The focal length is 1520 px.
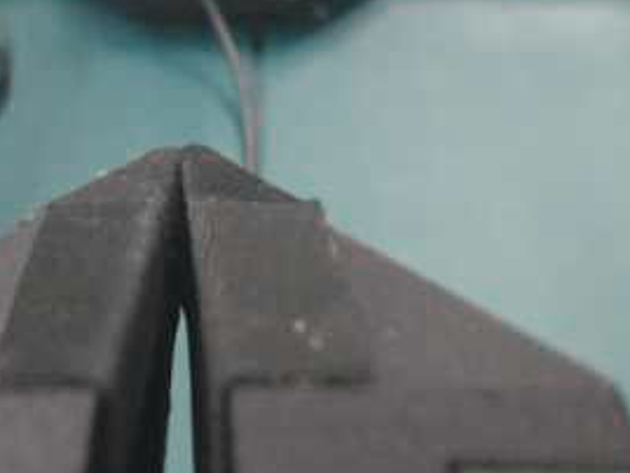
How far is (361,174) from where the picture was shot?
0.724 m

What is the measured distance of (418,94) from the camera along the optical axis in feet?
2.602

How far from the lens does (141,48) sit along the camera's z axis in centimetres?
82.0

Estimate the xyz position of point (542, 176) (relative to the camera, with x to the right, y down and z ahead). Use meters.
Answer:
(0.107, -0.029, 0.733)

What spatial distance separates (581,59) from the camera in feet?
2.754

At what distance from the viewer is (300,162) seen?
0.729 metres

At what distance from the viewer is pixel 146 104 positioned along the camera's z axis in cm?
76.7

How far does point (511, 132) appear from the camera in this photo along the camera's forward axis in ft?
2.513

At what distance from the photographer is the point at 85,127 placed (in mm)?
746

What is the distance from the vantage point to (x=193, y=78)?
79.4 cm
